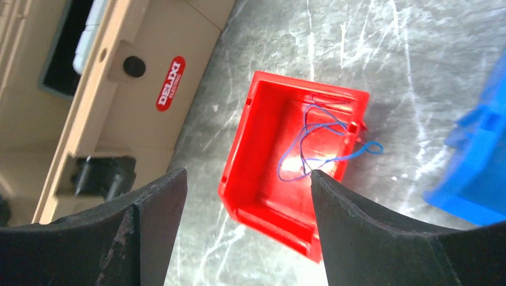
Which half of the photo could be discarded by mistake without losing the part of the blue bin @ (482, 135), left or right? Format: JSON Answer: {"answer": "left"}
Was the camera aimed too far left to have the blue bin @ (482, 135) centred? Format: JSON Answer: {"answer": "yes"}
